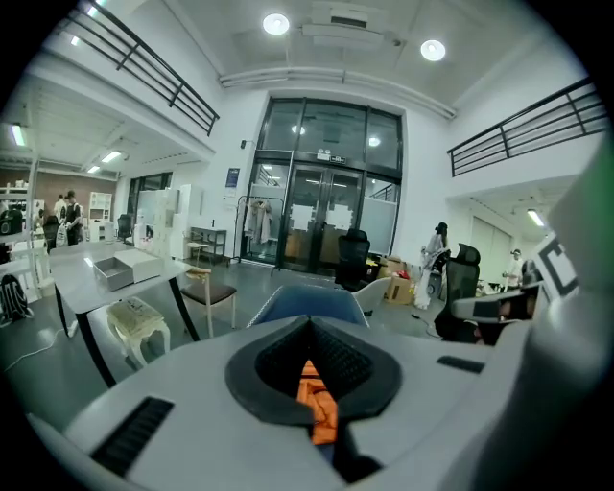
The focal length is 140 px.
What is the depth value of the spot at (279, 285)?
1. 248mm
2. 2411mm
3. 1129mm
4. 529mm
2.
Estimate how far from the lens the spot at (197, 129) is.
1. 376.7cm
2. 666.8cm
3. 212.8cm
3.
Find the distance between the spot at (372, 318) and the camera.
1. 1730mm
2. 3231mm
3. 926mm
1.
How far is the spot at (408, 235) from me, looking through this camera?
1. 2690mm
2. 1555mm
1.
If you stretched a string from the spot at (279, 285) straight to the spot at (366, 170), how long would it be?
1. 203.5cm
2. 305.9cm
2.
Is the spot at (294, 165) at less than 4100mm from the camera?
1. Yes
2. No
1.
